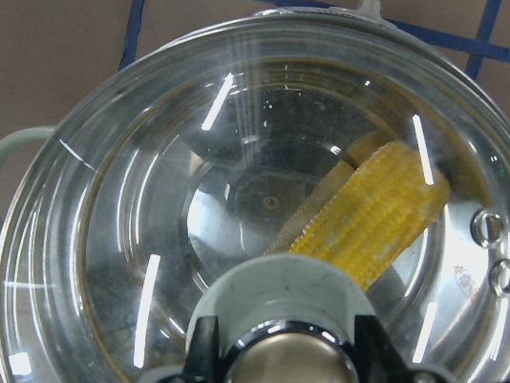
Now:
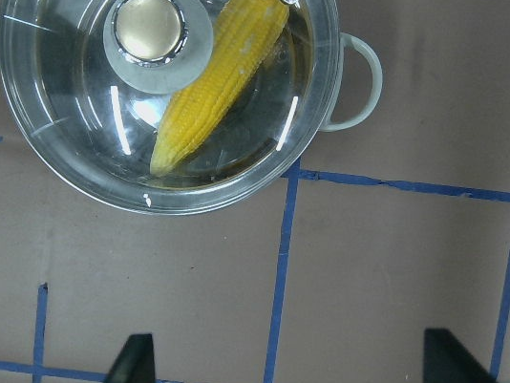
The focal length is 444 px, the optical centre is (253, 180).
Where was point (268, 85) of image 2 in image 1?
hidden
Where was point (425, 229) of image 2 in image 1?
out of view
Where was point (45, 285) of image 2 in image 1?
out of view
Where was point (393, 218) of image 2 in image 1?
out of view
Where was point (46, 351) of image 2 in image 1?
out of view
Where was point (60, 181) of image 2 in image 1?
hidden
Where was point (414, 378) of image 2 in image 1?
out of view
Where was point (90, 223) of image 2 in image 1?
hidden
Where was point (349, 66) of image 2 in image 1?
hidden
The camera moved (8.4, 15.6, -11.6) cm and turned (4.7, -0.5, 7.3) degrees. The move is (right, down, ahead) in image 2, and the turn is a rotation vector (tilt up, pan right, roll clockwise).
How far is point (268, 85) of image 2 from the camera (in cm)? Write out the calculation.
Same point in image 1: hidden, so can't triangulate
Depth ≈ 40.8 cm
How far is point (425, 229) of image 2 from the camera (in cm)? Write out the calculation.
Same point in image 1: out of view, so can't triangulate
Depth ≈ 46.0 cm
